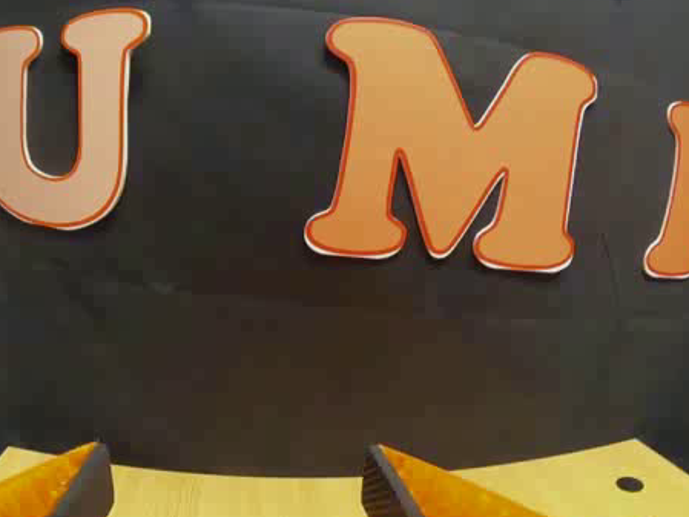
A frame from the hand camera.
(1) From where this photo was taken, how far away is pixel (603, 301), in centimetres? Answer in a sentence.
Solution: The distance between the camera and pixel (603, 301) comes out to 68.8 cm.
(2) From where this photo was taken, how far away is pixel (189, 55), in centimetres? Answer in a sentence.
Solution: The distance between the camera and pixel (189, 55) comes out to 52.8 cm.
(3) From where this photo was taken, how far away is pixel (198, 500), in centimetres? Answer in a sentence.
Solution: The distance between the camera and pixel (198, 500) comes out to 58.2 cm.
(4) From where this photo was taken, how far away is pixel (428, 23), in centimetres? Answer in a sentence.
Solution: The distance between the camera and pixel (428, 23) comes out to 54.7 cm.
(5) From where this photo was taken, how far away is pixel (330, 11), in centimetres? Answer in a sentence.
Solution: The distance between the camera and pixel (330, 11) comes out to 53.3 cm.
